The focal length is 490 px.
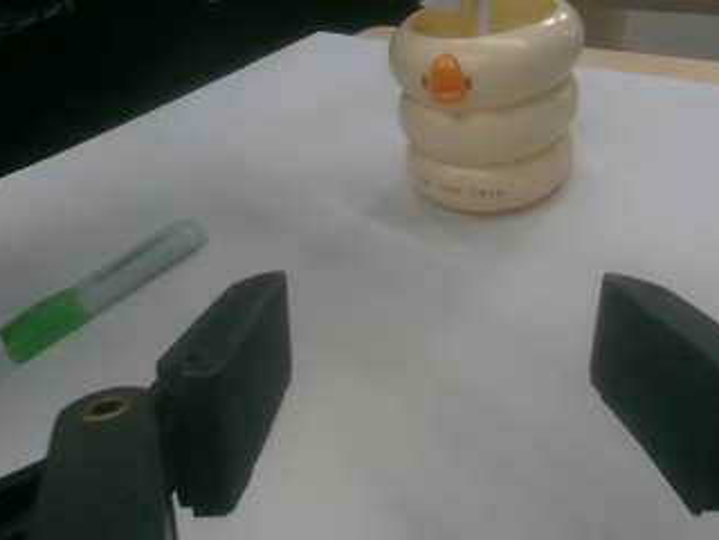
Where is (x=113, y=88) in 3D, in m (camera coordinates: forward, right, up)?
(0.562, -0.271, 0.201)

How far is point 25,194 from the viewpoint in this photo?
431 millimetres

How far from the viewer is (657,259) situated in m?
0.231

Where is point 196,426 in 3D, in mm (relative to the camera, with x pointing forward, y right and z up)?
(71, -23, -22)

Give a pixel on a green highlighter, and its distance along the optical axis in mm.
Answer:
[102, 286], 293 mm

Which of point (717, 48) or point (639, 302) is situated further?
point (717, 48)

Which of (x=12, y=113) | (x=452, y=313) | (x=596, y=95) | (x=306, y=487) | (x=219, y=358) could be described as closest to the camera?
(x=219, y=358)

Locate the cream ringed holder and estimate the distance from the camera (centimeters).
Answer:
(486, 106), 23.7 centimeters

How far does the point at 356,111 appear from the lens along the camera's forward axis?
43.0 cm

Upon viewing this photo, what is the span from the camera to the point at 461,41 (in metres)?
0.227

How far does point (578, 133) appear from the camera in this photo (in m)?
0.332

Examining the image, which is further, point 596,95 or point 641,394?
point 596,95

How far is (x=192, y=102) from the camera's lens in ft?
1.721

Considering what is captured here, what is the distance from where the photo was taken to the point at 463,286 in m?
0.247

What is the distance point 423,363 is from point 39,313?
21.4 cm

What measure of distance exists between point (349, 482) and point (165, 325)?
14.4 cm

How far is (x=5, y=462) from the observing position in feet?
0.746

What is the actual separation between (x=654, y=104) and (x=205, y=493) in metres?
0.393
